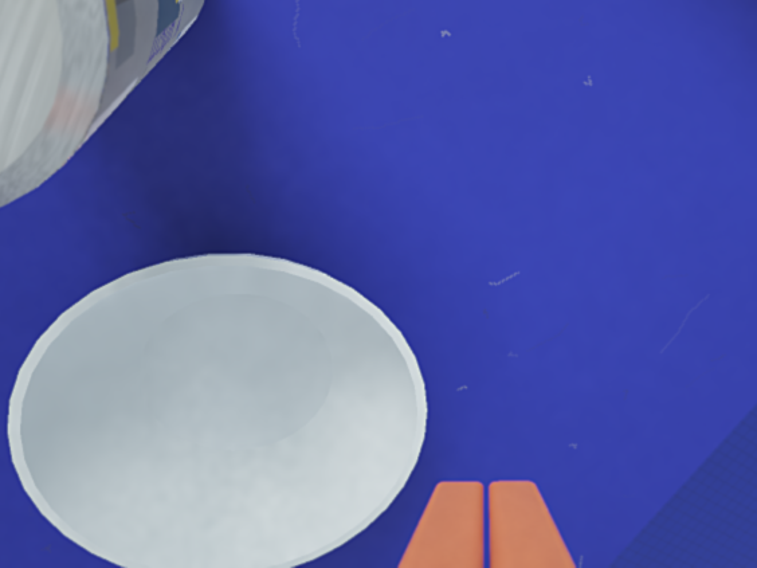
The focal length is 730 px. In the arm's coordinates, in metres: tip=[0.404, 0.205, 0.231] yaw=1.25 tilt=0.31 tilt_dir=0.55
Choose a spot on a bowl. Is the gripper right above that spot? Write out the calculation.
Bowl: at (218, 415)
Where the gripper would land: (385, 195)
Gap right in the picture ≈ -0.063 m
Gap up in the picture ≈ -0.076 m
Picture right, in the arm's axes = (cos(yaw), sin(yaw)) = (cos(1.25), sin(1.25)) = (0.315, 0.949)
Picture up, in the arm's axes = (-sin(yaw), cos(yaw)) = (-0.949, 0.315)
Move = gap right * picture right + gap up * picture up = -0.063 * (0.315, 0.949) + (-0.076) * (-0.949, 0.315) = (0.052, -0.084) m
Goal = tip + move = (0.404, 0.205) + (0.052, -0.084) = (0.456, 0.121) m
Distance to move = sqrt(0.052^2 + (-0.084)^2) = 0.099 m
Lined up (within 0.02 m)? 0.099 >= 0.02, so no
